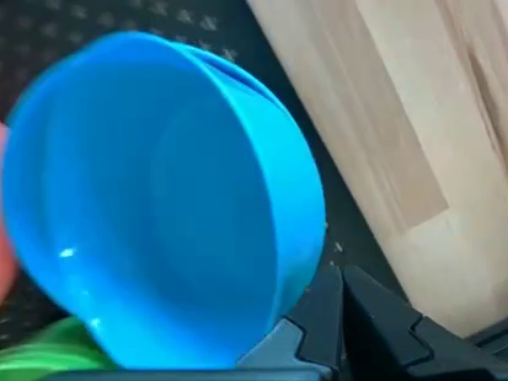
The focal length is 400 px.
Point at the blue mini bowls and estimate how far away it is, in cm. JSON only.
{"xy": [160, 202], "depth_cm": 18.6}
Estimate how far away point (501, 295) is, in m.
0.238
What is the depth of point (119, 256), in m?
0.183
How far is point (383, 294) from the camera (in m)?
0.087
